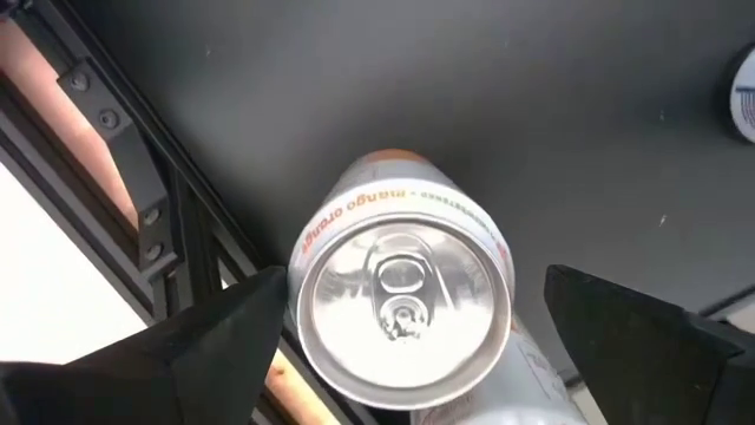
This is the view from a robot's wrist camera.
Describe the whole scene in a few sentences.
A drink can with a shiny silver lid is seen from above between two black gripper fingers, with another pale can-like object partly hidden below it. Behind them is a dark grey surface, with part of a white round object at the right edge. A black metal frame with bolts runs along the left side, next to a bright white area.
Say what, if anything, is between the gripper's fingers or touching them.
A silver-topped drink can is between the black fingers, touching or nearly touching the left one.
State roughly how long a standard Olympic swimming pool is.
An Olympic swimming pool is 50 metres long.
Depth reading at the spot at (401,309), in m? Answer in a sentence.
I'd estimate 0.098 m.
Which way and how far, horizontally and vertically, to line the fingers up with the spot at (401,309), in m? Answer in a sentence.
Go 0.005 m to the left and 0.000 m down.
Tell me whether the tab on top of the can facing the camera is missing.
No, the tab is there.
